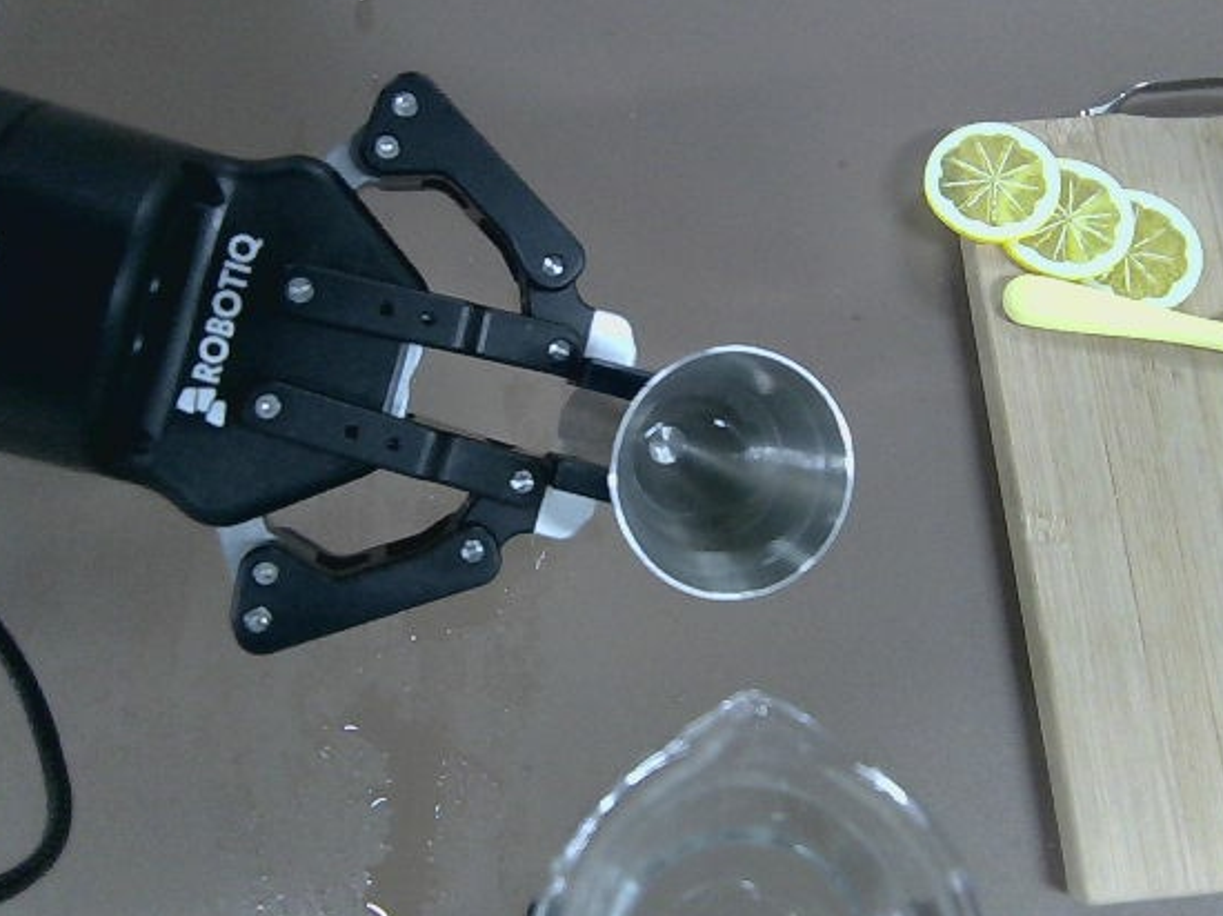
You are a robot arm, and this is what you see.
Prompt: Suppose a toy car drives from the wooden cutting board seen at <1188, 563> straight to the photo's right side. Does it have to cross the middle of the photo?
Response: no

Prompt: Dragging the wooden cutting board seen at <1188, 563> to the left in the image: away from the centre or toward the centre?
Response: toward the centre

